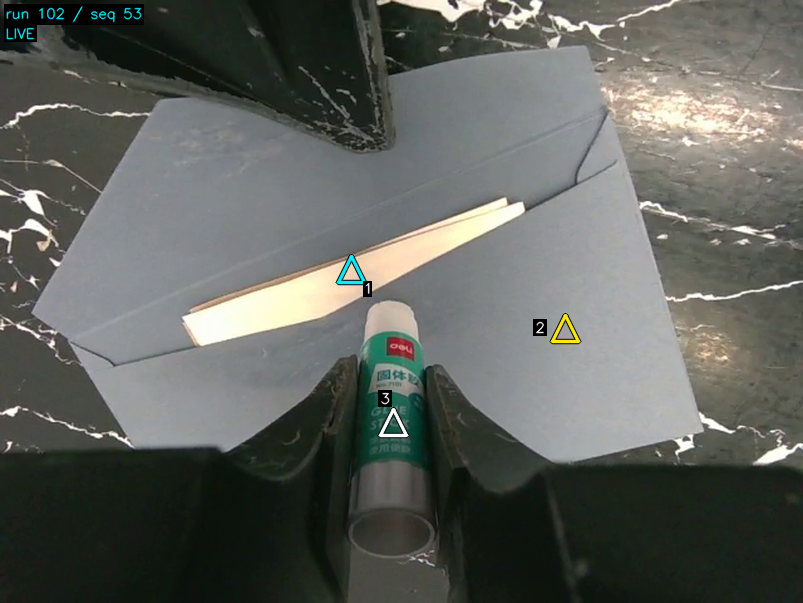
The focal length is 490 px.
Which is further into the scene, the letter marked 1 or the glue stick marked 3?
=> The letter
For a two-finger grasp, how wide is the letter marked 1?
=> 0.6 inches
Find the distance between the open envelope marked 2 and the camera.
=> 6.3 inches
